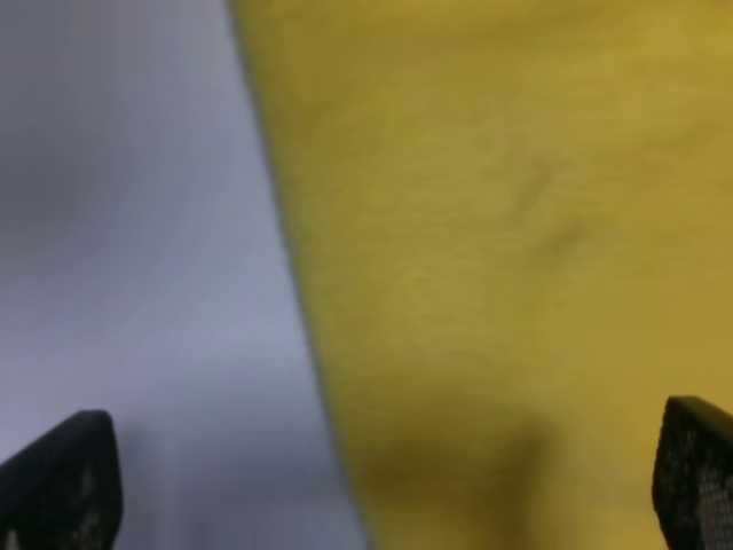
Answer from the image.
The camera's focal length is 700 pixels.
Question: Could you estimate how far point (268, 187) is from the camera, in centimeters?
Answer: 15.8 cm.

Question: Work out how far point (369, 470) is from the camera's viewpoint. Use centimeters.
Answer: 18.0 cm.

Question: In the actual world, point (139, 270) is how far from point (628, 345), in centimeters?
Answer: 12.2 cm.

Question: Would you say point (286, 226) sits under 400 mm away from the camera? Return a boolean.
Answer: True

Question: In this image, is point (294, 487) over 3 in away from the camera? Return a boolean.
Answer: True

